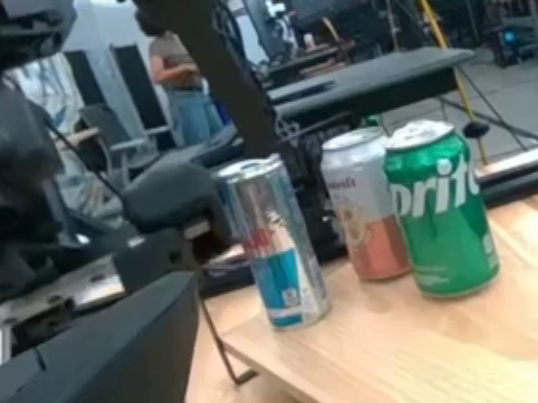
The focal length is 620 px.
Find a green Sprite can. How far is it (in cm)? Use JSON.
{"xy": [429, 169], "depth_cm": 43.8}
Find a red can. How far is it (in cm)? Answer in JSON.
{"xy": [356, 152], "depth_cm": 50.6}
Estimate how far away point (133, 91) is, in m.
4.47
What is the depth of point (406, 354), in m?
0.42
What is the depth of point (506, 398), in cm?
34.3
